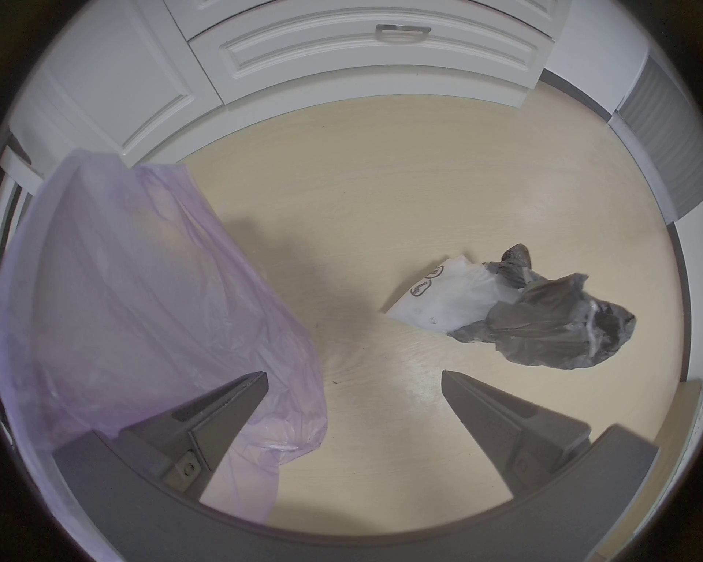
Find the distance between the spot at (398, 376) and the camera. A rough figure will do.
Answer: The spot at (398, 376) is at a depth of 21 cm.
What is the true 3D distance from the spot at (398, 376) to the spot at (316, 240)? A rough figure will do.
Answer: The spot at (398, 376) and the spot at (316, 240) sit about 21 cm from each other.
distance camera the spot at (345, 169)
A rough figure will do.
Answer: The scene depth at the spot at (345, 169) is 29 cm.
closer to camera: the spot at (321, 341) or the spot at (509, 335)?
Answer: The spot at (321, 341) and the spot at (509, 335) differ in depth, and the closer of them is the spot at (509, 335).
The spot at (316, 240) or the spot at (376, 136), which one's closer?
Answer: Between the spot at (376, 136) and the spot at (316, 240), the lens is nearest to the spot at (316, 240).
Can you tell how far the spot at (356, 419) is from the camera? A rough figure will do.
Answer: Seen from the camera, the spot at (356, 419) lies at a depth of 20 cm.
